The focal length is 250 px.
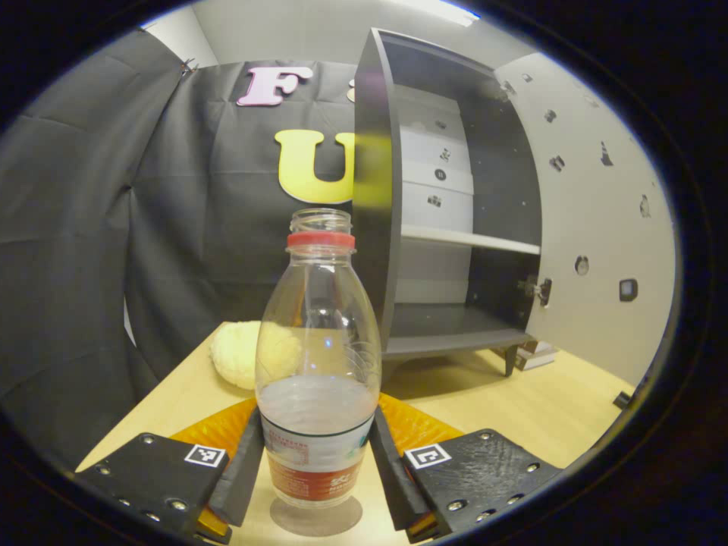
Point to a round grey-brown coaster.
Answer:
(318, 519)

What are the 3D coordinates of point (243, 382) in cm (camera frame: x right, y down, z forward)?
(-20.0, 21.8, 34.1)

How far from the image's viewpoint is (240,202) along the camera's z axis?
0.634 meters

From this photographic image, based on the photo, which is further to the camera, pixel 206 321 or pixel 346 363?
pixel 206 321

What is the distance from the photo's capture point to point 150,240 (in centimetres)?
53.4

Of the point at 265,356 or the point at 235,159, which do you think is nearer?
the point at 265,356

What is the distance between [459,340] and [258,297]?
1.904 feet

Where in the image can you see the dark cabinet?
[454,227]

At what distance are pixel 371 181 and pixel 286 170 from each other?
0.373 m

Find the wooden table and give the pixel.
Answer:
(538, 409)

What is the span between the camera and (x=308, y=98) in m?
0.696

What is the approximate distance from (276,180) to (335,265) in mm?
704

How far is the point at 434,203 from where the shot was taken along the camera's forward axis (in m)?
0.669

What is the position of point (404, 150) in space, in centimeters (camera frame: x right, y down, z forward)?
(13.8, -40.8, 63.2)

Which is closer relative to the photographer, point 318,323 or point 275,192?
point 318,323

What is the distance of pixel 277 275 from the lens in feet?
2.303

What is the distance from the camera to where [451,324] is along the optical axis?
1.656ft

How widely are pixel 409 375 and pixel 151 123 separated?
4.027 feet

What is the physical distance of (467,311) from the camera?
62.3cm

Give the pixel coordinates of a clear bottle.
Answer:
[318,341]

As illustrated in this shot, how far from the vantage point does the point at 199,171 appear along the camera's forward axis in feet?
1.897
